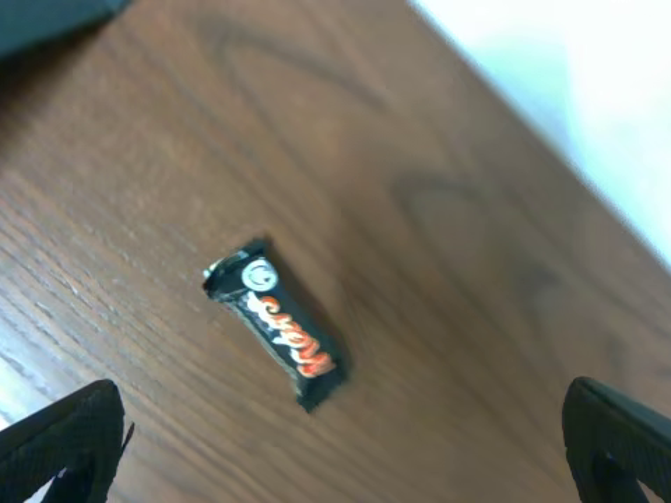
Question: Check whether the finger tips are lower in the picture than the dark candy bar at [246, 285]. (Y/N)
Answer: Y

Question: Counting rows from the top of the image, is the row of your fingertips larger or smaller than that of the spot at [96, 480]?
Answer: smaller

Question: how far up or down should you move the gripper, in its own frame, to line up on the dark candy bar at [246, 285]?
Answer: 3.3 cm down

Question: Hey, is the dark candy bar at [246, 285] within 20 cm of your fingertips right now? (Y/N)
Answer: Y

